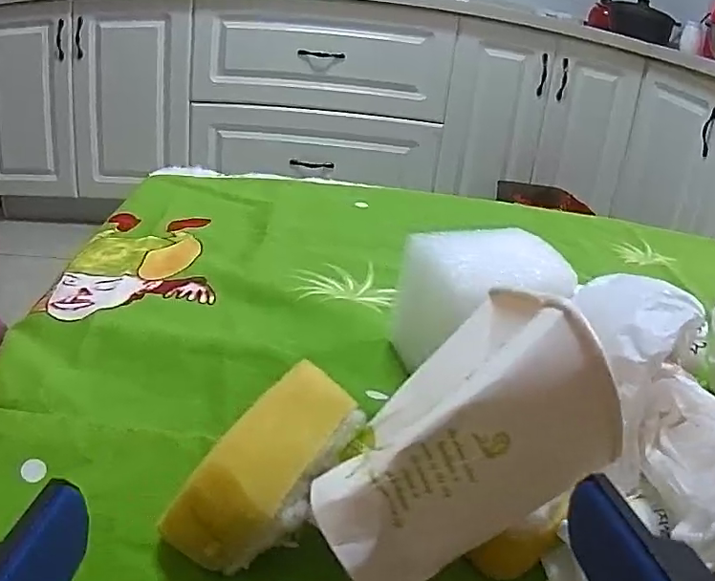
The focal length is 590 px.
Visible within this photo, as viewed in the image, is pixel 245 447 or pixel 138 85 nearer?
pixel 245 447

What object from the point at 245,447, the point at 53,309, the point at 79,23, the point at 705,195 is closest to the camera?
the point at 245,447

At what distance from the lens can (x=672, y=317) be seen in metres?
0.197

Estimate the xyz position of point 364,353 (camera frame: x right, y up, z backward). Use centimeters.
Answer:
(0.3, -3.0, -28.0)

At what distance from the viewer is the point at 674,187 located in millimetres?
1390

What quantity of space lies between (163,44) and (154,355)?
60.32 inches

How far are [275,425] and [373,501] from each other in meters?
0.036

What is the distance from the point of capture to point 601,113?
1.617 metres

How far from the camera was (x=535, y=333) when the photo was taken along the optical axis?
147mm

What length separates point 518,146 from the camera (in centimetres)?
167.7

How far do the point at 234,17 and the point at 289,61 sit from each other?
0.202 metres

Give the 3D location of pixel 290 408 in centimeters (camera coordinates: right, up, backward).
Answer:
(-1.9, -3.4, -16.8)

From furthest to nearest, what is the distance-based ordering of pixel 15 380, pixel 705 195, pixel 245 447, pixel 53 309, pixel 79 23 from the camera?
pixel 79 23
pixel 705 195
pixel 53 309
pixel 15 380
pixel 245 447

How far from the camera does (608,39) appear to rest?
1.495m

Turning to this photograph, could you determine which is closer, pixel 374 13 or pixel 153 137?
pixel 374 13

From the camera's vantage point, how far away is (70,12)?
1.456m

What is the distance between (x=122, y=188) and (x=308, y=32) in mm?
747

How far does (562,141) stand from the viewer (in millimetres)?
1665

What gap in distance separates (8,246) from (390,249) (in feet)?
5.521

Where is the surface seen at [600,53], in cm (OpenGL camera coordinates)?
(71.8, 69.9, -153.3)

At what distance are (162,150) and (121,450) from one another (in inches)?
63.90

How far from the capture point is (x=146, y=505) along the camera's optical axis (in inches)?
7.30
